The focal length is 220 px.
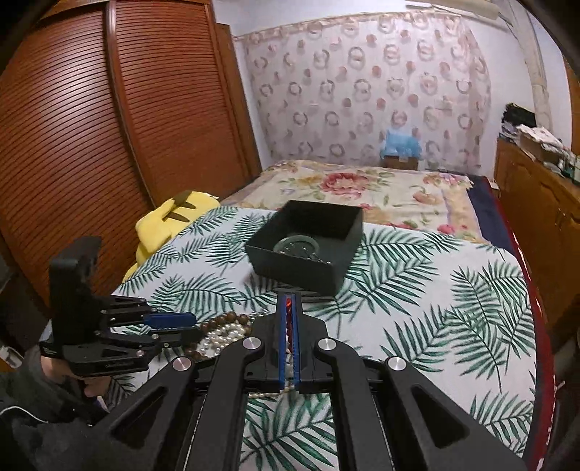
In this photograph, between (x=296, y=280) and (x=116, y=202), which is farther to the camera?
(x=116, y=202)

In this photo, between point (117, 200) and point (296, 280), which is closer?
point (296, 280)

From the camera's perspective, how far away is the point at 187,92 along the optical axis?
886mm

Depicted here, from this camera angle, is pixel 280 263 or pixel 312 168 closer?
pixel 280 263

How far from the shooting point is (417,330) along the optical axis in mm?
202

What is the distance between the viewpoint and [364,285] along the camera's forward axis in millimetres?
271

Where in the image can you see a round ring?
[297,242]

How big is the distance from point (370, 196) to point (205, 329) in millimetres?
996

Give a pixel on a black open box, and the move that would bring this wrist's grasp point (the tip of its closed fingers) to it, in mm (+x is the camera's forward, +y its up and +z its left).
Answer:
(293, 268), offset (140, 8, -5)

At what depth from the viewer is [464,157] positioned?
1419mm

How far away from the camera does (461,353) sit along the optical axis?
16.1 cm

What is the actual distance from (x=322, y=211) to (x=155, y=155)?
89.0 cm

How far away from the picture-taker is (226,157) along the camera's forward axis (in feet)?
4.13

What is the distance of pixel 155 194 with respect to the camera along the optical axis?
87.2 centimetres

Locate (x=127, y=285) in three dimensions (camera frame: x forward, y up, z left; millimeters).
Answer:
(367, -84, 333)

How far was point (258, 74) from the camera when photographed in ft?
5.85

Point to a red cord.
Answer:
(288, 308)

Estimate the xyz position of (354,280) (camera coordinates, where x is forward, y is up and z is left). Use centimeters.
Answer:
(28.2, -4.7, -8.6)

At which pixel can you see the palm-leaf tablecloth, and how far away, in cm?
[435,308], 21.5 cm

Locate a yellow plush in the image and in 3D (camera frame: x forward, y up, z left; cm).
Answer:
(170,221), at (72.3, 8.4, 42.8)

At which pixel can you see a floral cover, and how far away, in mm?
(362,184), 1145 mm

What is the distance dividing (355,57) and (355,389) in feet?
7.20

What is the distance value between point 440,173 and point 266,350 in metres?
1.46
